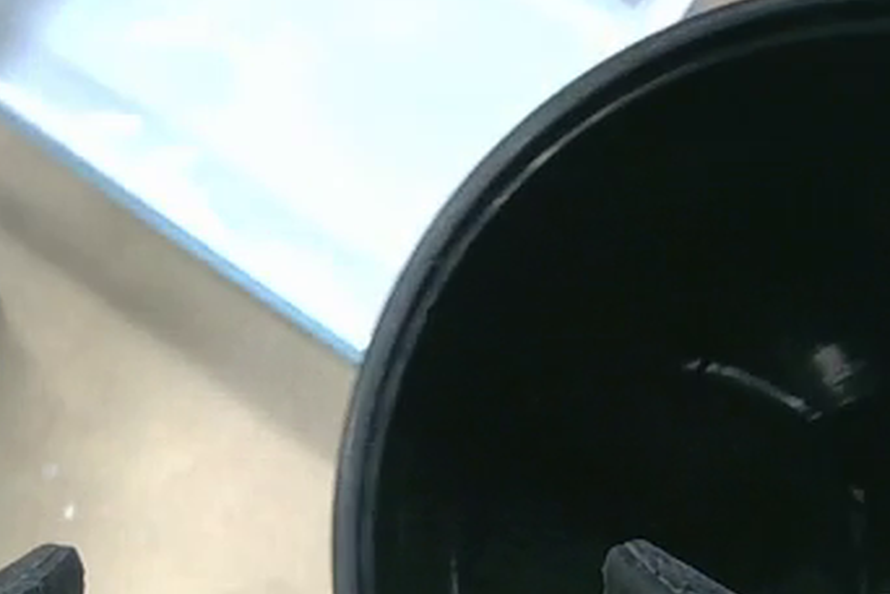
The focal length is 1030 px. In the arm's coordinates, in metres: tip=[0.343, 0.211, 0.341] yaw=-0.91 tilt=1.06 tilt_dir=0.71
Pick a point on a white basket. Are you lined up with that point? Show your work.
White basket: pixel (277, 22)
Where the gripper would land if lowered vertically: (371, 576)
Offset right in the picture ≈ -0.058 m
Offset up in the picture ≈ 0.266 m
Picture right, in the arm's axes = (cos(yaw), sin(yaw)) = (cos(-0.91), sin(-0.91)) = (0.614, -0.790)
Picture up, in the arm's axes = (-sin(yaw), cos(yaw)) = (0.790, 0.614)
Move = offset right × picture right + offset up × picture up = -0.058 × (0.614, -0.790) + 0.266 × (0.790, 0.614) = (0.175, 0.209) m
Goal = tip + move = (0.343, 0.211) + (0.175, 0.209) = (0.518, 0.420) m
Distance to move = √(0.175² + 0.209²) = 0.273 m
Lined up (within 0.02 m)? 0.273 ≥ 0.02, so no
